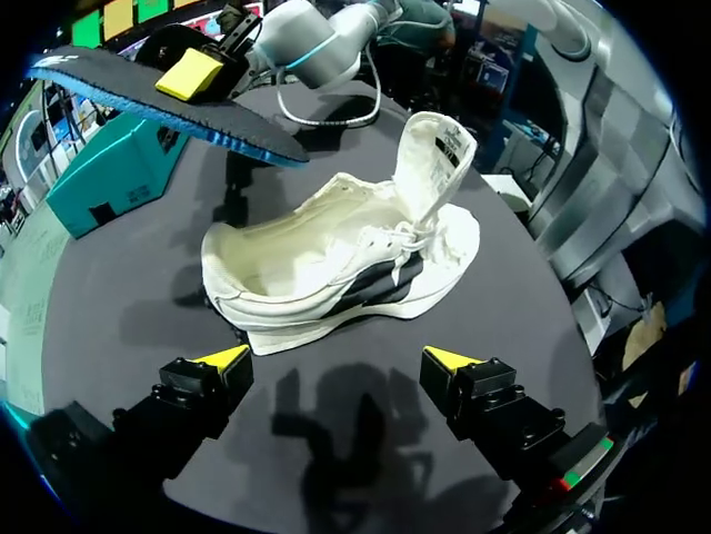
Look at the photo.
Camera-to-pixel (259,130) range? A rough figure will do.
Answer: 4 inches
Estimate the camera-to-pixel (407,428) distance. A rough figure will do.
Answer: 7 inches
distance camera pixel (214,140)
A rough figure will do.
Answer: 3 inches
